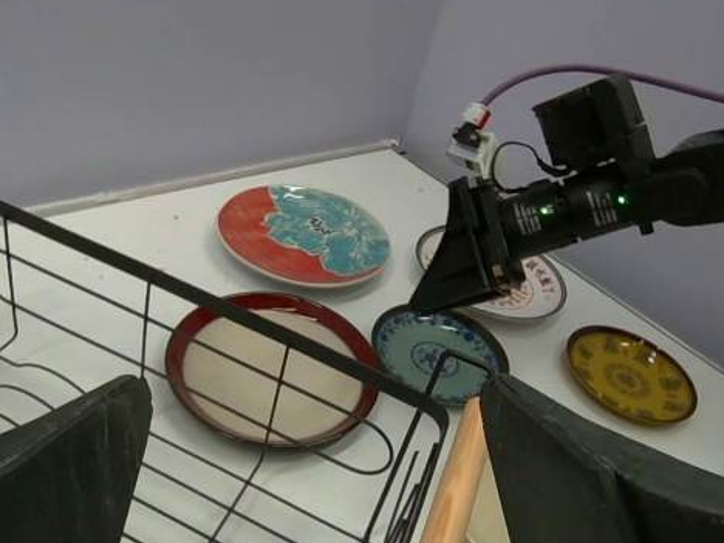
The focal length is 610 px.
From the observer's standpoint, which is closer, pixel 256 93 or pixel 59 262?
pixel 59 262

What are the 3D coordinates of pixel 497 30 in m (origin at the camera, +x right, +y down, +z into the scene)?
(0.199, -0.355, 0.926)

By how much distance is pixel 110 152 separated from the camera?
736 millimetres

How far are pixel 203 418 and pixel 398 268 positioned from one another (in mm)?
350

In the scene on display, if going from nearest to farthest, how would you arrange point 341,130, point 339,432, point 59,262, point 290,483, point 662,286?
1. point 290,483
2. point 339,432
3. point 59,262
4. point 662,286
5. point 341,130

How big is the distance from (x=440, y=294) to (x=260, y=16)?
455 mm

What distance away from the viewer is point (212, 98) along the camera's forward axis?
2.603 ft

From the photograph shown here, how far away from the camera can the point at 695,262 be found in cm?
79.8

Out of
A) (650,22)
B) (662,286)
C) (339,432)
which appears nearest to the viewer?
(339,432)

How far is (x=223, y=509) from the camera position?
17.48 inches

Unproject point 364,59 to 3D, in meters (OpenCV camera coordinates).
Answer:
(0.002, -0.319, 0.940)

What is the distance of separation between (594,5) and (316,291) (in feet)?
1.725

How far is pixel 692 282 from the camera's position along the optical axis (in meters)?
0.805

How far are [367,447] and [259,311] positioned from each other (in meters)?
0.193

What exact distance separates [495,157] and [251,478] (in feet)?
1.156

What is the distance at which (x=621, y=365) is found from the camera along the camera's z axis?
70.3 cm

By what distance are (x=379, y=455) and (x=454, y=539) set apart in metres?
0.272

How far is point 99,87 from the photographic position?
2.237ft

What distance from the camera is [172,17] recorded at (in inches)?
27.34

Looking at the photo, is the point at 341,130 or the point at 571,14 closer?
the point at 571,14

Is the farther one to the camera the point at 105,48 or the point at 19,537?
the point at 105,48

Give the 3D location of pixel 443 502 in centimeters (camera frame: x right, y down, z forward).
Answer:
(3.7, 10.7, 27.4)

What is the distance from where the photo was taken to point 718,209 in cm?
43.7
